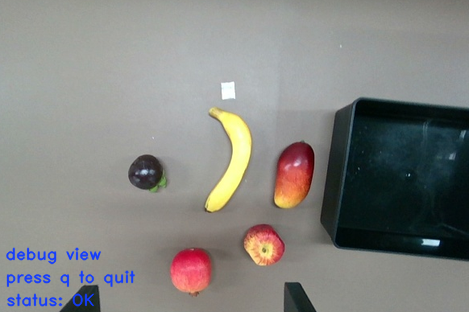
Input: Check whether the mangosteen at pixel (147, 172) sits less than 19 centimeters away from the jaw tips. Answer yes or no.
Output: no
